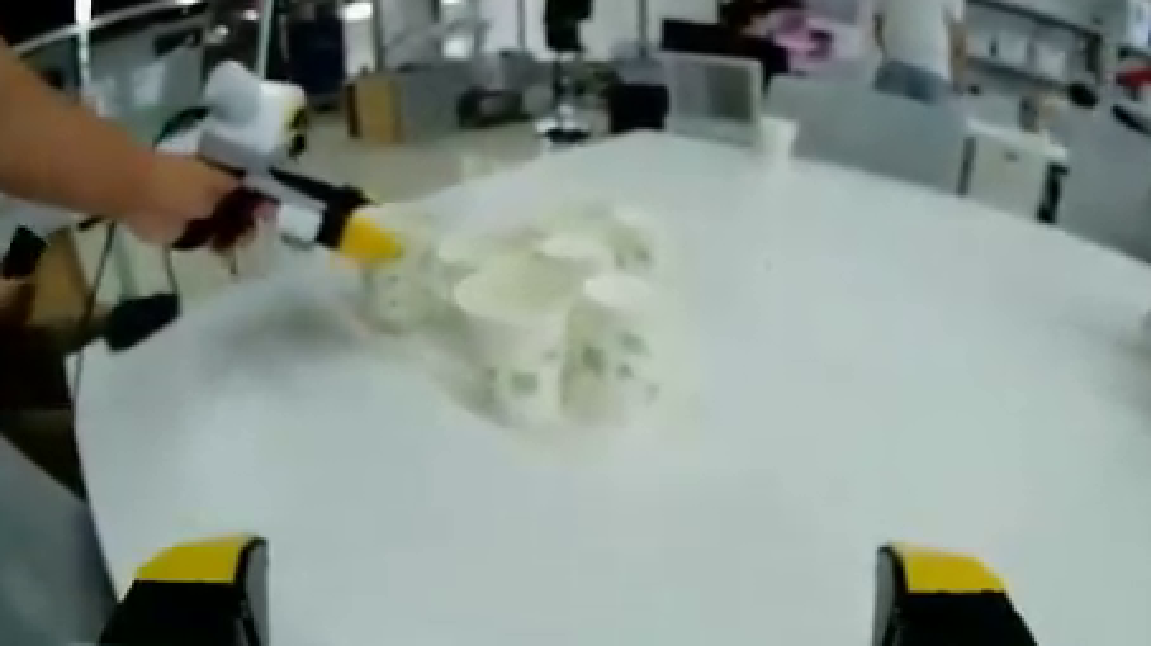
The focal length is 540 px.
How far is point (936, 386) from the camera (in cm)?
33.6
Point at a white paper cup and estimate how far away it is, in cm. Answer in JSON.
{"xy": [513, 302], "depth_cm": 31.4}
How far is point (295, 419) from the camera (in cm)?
33.6
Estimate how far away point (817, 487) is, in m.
0.269
